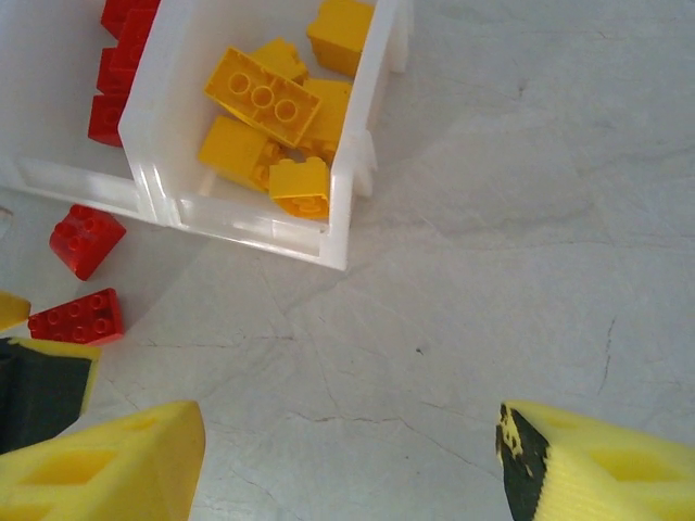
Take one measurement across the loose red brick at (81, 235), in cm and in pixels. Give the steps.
Real size ≈ 3.7 cm
Edges: (62, 219), (106, 255)
Apparent size = √((106 − 62)² + (255 − 219)²) = 57 px
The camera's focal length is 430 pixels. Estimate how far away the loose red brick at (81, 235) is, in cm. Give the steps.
Distance from the camera = focal length × real size / apparent size = 430 × 3.7 / 57 = 27.9 cm
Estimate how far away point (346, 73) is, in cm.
28.6
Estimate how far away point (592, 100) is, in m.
0.266
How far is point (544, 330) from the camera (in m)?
0.248
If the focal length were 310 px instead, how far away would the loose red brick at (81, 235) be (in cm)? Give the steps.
Distance from the camera = focal length × real size / apparent size = 310 × 3.7 / 57 = 20.1 cm
